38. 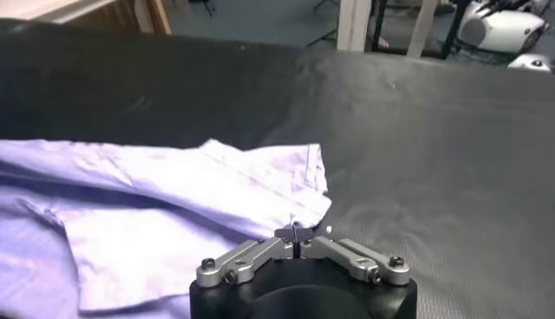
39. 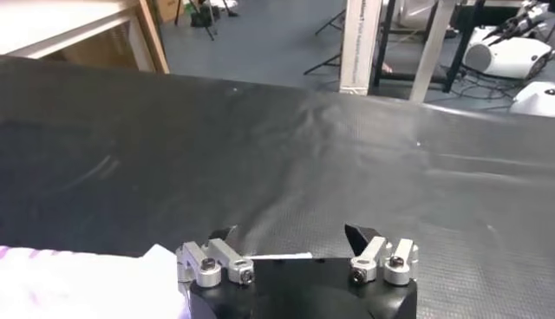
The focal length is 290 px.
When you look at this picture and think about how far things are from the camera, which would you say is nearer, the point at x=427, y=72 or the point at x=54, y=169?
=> The point at x=54, y=169
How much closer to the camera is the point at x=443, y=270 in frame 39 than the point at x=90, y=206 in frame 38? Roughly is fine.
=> 5 centimeters
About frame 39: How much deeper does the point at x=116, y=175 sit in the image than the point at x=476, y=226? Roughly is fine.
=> 6 centimeters
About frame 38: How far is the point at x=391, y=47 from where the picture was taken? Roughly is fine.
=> 212 centimeters
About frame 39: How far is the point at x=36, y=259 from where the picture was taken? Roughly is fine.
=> 23 centimeters
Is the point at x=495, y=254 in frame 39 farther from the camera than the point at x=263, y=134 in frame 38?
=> No
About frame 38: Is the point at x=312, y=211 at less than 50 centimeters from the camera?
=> Yes
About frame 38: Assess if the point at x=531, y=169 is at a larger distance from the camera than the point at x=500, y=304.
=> Yes
